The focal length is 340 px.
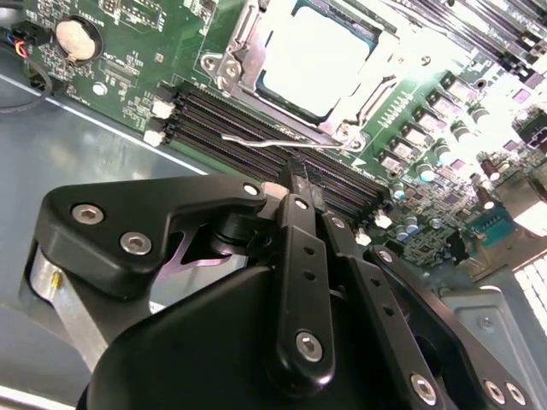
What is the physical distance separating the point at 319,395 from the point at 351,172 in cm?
16.5

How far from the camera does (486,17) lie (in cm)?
14.9

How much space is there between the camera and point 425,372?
0.07 m

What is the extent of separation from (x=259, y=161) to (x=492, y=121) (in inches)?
5.11

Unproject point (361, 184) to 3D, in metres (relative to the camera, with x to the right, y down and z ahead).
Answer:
(0.057, -0.012, 0.216)

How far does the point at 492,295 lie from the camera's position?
0.657 feet

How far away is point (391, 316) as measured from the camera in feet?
0.27

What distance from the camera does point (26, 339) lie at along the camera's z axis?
0.11m

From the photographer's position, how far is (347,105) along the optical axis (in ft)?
0.58

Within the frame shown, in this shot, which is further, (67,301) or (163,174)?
(163,174)

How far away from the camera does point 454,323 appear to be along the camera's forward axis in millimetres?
97

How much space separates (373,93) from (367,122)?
2.0 centimetres

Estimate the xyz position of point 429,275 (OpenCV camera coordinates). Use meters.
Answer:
(0.121, 0.056, 0.260)

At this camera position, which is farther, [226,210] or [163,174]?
[163,174]

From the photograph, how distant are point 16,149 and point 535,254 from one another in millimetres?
285

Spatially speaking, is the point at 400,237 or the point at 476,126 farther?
the point at 400,237

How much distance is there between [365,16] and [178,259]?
135 mm

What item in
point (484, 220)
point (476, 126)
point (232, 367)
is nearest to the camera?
point (232, 367)

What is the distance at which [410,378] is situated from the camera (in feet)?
0.21

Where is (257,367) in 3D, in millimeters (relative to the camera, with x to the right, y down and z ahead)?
(-3, 30, 62)

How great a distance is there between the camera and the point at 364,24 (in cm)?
15.5

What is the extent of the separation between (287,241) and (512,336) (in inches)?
6.45

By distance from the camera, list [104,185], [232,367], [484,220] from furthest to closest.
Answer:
1. [484,220]
2. [104,185]
3. [232,367]
